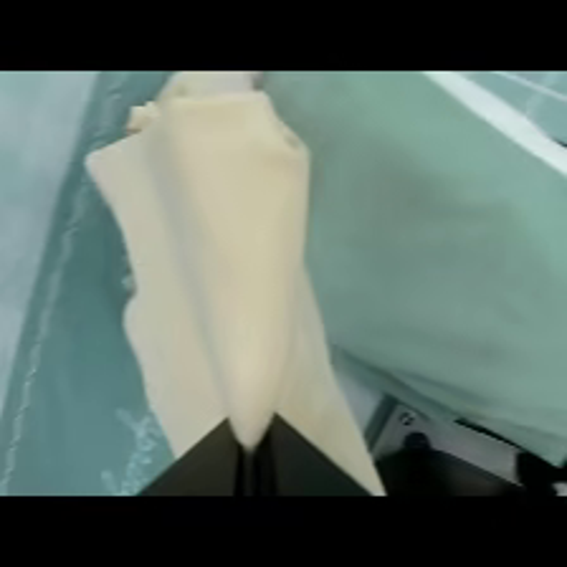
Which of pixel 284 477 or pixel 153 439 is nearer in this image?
pixel 284 477

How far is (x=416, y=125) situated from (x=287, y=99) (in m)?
0.095

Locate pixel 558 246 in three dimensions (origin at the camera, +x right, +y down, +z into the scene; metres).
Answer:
(0.211, -0.046, 0.394)

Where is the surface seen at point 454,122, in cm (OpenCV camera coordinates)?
(14.5, -13.4, 40.5)

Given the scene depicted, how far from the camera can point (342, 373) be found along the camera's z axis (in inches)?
18.21

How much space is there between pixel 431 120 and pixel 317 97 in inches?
3.25

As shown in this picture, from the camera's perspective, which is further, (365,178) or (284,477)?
(365,178)

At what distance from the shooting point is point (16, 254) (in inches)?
20.48

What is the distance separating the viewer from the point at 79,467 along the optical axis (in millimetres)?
556

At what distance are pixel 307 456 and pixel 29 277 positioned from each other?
0.431m

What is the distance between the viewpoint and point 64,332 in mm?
527

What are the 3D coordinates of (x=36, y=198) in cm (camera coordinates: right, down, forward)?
(-18.1, -10.1, 50.3)

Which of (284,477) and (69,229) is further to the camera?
(69,229)

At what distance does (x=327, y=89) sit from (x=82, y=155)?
20.7 centimetres

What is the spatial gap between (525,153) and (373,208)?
0.106 m

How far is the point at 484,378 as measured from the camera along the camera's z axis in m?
0.423

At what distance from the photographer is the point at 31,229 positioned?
1.677ft

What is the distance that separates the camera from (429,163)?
40.9 cm

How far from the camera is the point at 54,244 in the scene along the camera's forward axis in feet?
1.669

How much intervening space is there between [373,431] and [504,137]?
23.9 cm

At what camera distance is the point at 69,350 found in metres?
0.530
